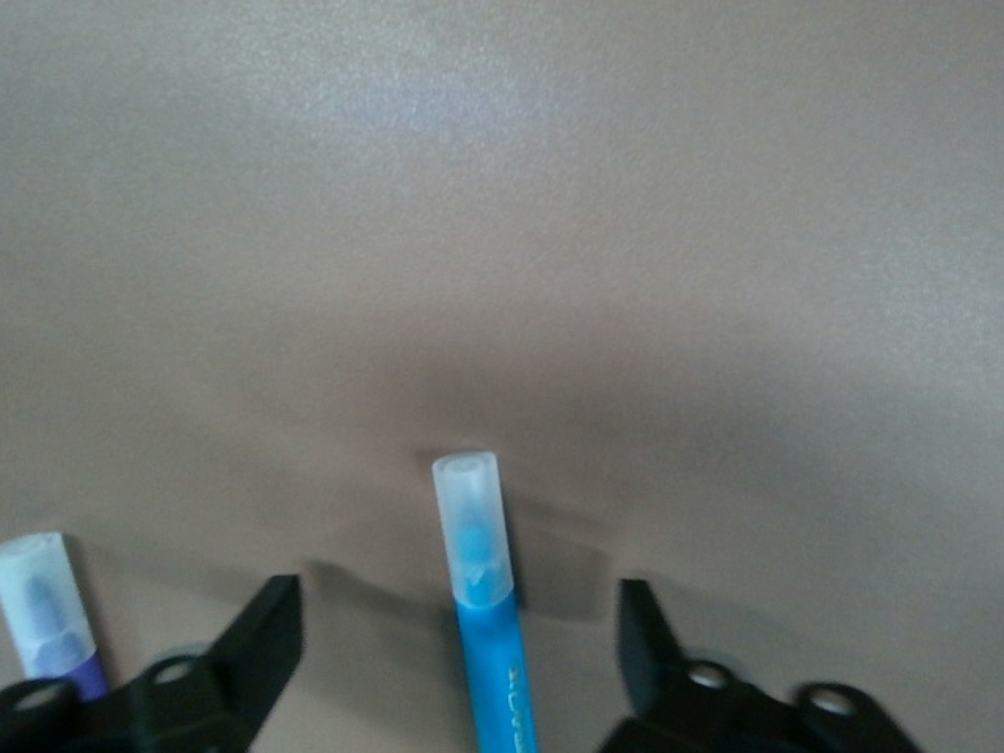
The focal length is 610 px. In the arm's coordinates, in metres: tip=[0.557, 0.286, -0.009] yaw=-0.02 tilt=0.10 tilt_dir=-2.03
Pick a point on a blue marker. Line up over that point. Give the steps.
Blue marker: at (483, 620)
Where the gripper would land: (465, 600)
Gap right in the image ≈ 0.006 m
Gap up in the image ≈ 0.002 m
Image right, in the arm's axes = (cos(yaw), sin(yaw)) = (cos(-0.02), sin(-0.02)) = (1.000, -0.020)
Image up, in the arm's axes = (-sin(yaw), cos(yaw)) = (0.020, 1.000)
Move = gap right * image right + gap up * image up = 0.006 * (1.000, -0.020) + 0.002 * (0.020, 1.000) = (0.006, 0.002) m
New position = tip + move = (0.557, 0.286) + (0.006, 0.002) = (0.563, 0.288) m
Distance to move = sqrt(0.006^2 + 0.002^2) = 0.006 m
Already lined up (within 0.02 m)? 0.006 < 0.02, so yes
